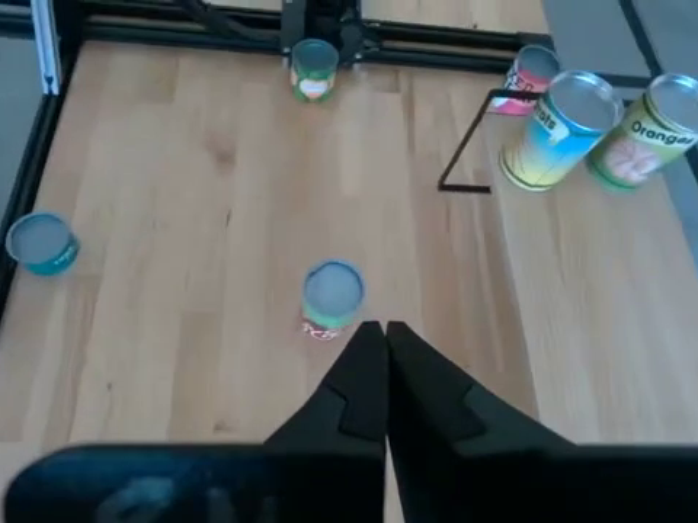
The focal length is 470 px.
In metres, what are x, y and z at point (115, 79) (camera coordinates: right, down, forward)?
(-0.331, -0.259, 0.647)

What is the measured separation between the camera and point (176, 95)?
2.134 ft

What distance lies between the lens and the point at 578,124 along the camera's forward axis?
401mm

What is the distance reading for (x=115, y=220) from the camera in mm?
559

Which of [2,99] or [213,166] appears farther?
[2,99]

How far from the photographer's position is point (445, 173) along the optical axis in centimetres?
61.7

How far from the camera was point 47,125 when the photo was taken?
596 millimetres

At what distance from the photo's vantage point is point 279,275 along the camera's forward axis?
562mm

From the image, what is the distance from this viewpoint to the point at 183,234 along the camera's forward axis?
1.852ft

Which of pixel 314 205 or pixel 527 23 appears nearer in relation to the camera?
pixel 314 205

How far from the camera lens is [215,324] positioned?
0.53 meters

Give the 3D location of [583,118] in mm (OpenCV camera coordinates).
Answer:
(200, -122, 404)

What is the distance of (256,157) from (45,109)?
0.29 meters

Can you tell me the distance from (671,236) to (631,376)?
0.17m

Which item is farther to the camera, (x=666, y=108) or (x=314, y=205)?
(x=314, y=205)

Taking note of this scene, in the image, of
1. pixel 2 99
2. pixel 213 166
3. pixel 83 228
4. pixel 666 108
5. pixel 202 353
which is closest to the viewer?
pixel 666 108

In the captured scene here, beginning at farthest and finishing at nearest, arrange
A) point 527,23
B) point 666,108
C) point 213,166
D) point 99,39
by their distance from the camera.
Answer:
point 527,23 > point 99,39 > point 213,166 > point 666,108

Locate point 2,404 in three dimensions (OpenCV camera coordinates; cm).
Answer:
(-35.1, 14.5, 45.7)

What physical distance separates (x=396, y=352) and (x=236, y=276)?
19.27 inches

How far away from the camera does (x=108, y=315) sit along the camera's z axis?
0.51 meters

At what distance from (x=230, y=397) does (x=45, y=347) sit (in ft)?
0.67

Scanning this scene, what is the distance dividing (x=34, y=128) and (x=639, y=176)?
2.357 feet

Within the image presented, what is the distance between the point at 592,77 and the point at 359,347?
0.45 m
